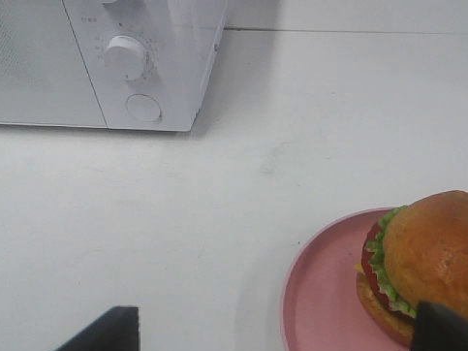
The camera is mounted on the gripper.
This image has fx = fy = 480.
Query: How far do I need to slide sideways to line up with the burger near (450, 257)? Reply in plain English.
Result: Seen from the wrist camera, the burger near (450, 257) is offset from the fingertips by 11.5cm to the right.
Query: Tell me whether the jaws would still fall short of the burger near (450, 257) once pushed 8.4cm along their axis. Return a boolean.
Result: true
